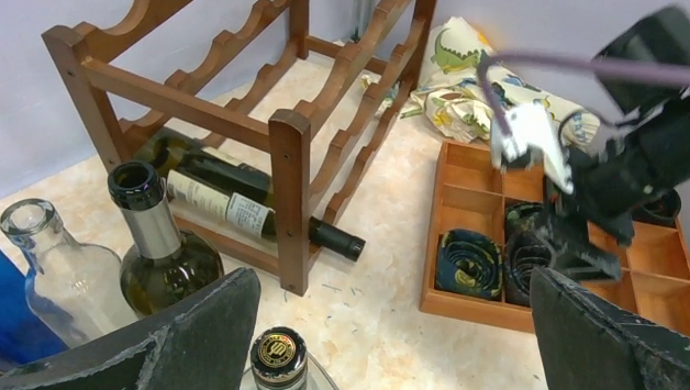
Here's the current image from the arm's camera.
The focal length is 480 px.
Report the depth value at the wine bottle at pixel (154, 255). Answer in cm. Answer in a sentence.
Its depth is about 33.5 cm.
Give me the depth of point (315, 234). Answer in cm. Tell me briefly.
57.5 cm or so.
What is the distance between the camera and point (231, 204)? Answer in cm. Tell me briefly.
Maybe 56.1 cm.
